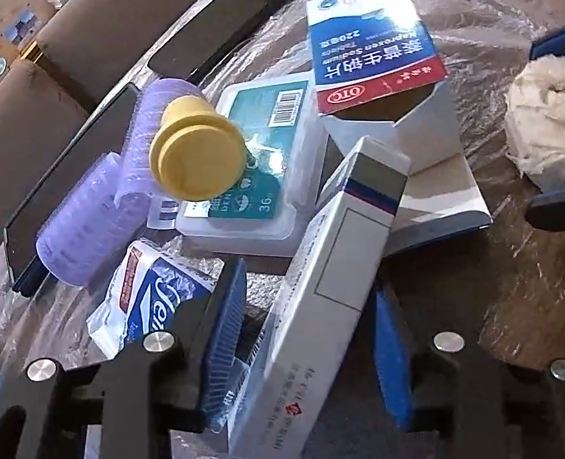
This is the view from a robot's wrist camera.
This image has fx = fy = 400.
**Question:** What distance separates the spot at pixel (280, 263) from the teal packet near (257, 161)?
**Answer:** Roughly 4 centimeters

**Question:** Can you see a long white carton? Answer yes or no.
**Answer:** Yes

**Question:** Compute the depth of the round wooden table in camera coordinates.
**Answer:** Can't see any round wooden table

